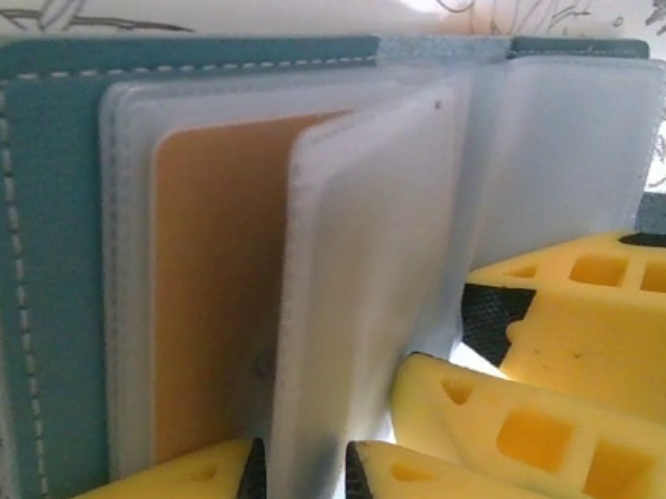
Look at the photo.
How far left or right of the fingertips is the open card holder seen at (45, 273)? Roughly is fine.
left 1 inch

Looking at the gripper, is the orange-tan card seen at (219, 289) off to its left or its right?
left

